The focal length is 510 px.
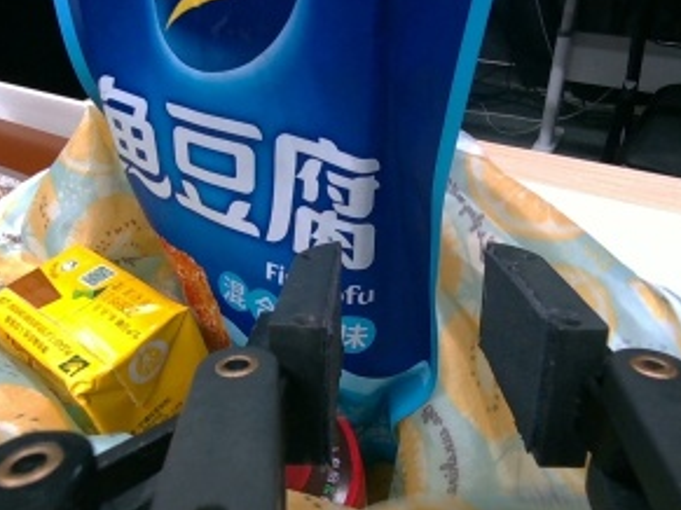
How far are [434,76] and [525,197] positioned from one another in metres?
0.101

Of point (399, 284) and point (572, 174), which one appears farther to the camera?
point (572, 174)

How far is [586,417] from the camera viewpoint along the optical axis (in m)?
0.072

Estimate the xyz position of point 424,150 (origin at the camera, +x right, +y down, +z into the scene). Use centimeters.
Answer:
(2.1, -2.5, 12.3)

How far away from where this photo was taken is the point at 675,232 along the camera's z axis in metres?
0.341

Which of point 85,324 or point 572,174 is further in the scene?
point 572,174

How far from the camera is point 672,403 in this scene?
5.9 cm

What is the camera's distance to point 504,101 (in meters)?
1.984

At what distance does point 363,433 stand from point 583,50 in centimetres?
162.7

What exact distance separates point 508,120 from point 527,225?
1845 millimetres

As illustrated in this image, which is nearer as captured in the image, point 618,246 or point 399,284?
point 399,284

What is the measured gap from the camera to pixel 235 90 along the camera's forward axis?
0.489 ft

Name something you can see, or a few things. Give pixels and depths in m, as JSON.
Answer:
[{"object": "blue snack bag", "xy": [274, 148], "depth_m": 0.148}]

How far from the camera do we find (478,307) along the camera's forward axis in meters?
0.175

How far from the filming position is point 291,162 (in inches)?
5.75

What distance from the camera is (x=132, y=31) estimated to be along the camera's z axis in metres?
0.168

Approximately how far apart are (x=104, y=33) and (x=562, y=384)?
0.591ft

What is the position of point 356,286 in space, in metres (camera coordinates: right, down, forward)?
(0.005, 0.009, 0.151)
